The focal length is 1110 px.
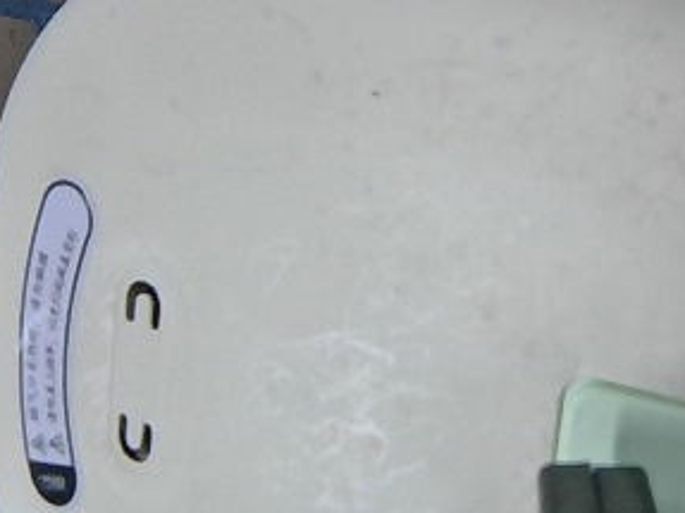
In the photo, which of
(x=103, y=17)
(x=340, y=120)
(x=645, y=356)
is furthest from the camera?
(x=103, y=17)

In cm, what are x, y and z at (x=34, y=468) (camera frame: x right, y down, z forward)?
(-5.9, 4.0, 23.2)

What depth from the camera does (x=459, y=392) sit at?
0.174m

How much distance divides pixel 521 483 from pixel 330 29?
78mm

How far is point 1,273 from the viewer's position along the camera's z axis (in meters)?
0.230

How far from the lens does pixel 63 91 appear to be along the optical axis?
0.213 metres

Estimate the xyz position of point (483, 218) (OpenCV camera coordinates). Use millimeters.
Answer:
(21, -6, 168)

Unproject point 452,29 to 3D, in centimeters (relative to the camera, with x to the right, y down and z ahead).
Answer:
(1.7, -3.5, 17.0)

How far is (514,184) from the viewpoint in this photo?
16.4 centimetres

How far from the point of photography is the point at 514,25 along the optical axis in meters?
0.165

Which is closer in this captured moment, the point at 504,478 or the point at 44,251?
the point at 504,478

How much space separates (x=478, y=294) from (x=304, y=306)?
0.105 feet

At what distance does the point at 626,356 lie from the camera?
0.523ft

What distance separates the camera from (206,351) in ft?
0.658

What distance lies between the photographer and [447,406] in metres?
0.176

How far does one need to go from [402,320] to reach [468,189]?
0.024 meters

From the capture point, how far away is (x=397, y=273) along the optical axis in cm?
17.7

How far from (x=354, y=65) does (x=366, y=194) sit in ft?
0.068

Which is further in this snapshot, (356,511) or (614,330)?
(356,511)

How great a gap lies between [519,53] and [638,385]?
2.05 inches

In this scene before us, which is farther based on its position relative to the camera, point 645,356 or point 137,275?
point 137,275

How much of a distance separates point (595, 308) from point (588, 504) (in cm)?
2.9

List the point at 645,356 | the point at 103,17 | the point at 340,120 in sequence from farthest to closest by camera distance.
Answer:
the point at 103,17 > the point at 340,120 > the point at 645,356
